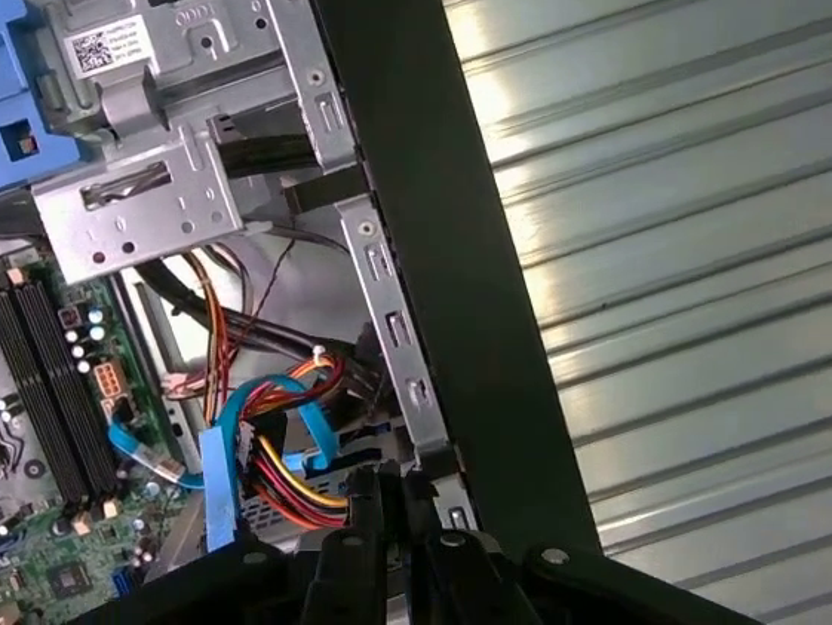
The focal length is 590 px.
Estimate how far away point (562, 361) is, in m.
0.365
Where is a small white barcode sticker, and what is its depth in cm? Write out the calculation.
Location: (109, 46)
Endpoints: (70, 59), (148, 35)
Size in the image = √((148 − 70)² + (59 − 35)²) = 82 px
Physical size ≈ 2.5 cm
Distance from the camera = focal length × physical size / size in the image = 590 × 2.5 / 82 = 18.0 cm
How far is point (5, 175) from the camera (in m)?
0.176
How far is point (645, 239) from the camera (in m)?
0.356
